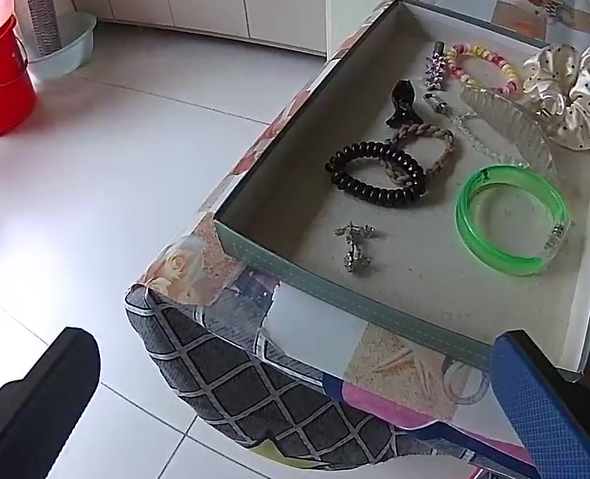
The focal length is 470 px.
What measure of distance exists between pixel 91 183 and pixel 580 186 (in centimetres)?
112.1

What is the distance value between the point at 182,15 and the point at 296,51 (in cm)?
40.7

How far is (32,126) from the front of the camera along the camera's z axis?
128.6 cm

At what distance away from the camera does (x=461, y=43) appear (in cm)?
38.9

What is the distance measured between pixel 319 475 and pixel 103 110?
1.155 m

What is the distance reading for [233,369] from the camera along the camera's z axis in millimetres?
347

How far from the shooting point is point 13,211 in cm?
109.3

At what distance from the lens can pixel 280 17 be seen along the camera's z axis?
46.99 inches

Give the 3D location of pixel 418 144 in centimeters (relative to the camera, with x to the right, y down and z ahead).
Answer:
(8.8, -6.7, 32.0)

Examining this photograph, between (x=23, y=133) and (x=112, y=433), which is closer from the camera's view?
(x=112, y=433)

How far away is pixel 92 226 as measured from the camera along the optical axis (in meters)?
1.050

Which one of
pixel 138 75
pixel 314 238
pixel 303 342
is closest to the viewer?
pixel 303 342

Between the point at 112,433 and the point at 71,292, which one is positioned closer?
the point at 112,433

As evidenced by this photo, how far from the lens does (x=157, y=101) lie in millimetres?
1289

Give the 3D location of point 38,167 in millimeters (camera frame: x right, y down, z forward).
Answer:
(-733, -191, 1181)

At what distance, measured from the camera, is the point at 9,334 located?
2.936 ft

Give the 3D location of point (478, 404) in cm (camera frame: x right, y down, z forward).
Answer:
(9.6, 8.9, 22.4)

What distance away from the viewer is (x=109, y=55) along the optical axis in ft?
4.797

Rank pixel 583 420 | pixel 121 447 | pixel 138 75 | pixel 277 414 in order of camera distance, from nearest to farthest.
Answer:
pixel 583 420
pixel 277 414
pixel 121 447
pixel 138 75

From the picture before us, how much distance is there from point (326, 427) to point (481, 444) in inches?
7.69

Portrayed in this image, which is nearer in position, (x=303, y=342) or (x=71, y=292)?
(x=303, y=342)

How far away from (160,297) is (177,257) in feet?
0.095

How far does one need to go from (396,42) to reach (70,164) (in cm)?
105.9
